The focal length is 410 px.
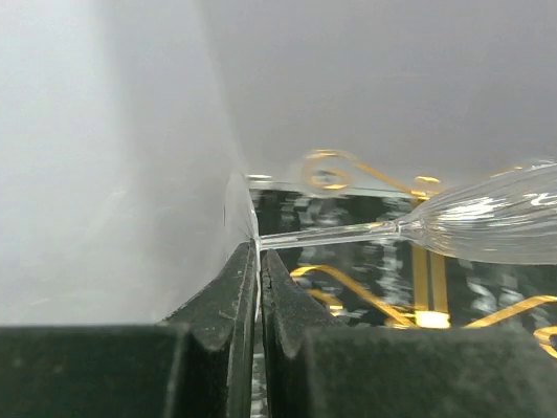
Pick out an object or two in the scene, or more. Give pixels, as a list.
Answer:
- wine glass (522, 212)

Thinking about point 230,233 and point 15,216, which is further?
point 230,233

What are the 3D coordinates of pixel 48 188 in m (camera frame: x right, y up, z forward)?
(-0.190, 0.017, 0.331)

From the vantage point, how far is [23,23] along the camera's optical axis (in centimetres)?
29.3

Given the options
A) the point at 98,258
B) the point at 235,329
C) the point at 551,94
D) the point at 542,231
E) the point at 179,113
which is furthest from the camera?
the point at 551,94

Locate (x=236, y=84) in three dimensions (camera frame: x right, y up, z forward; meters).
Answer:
(-0.070, 0.205, 0.671)

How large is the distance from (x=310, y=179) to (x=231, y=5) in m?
0.296

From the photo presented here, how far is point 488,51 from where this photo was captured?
0.561m

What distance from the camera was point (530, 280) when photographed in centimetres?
64.0

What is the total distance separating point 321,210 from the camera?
76.9cm

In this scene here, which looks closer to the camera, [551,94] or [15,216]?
[15,216]

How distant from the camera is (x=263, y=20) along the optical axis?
0.576 meters

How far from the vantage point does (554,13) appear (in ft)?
1.675

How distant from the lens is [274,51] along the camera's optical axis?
613 mm

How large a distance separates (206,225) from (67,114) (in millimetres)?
343

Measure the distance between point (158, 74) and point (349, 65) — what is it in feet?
0.939

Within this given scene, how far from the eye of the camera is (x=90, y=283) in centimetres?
39.3

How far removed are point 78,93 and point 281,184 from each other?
1.672ft
